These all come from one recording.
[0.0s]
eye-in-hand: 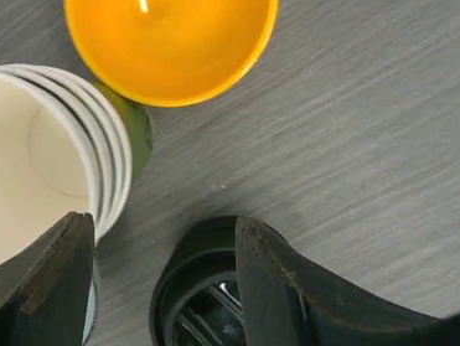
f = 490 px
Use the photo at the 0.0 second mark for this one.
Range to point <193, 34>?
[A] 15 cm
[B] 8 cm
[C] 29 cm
[C]
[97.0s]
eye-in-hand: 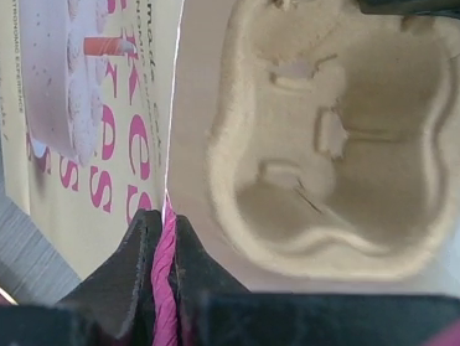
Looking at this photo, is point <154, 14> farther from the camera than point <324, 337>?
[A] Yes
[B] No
[A]
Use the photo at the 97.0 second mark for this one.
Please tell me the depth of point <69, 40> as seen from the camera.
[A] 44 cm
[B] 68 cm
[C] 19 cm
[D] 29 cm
[C]
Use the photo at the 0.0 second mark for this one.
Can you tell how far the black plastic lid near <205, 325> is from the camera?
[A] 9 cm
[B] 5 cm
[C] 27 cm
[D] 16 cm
[C]
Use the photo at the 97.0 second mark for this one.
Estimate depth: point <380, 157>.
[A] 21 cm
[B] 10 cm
[A]
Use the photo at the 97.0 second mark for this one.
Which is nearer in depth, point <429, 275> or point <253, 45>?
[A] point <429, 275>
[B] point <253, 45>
[B]
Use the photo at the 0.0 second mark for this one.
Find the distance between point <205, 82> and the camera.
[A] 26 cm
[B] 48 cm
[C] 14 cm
[A]
